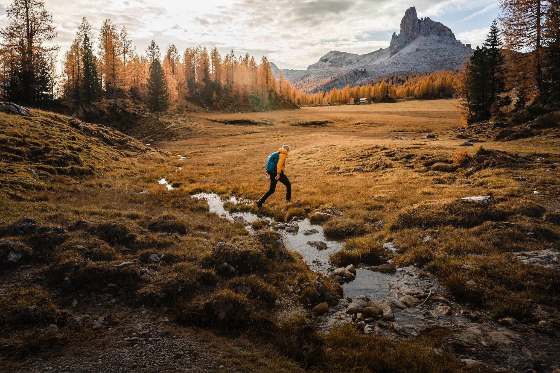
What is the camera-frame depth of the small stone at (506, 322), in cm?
562.9
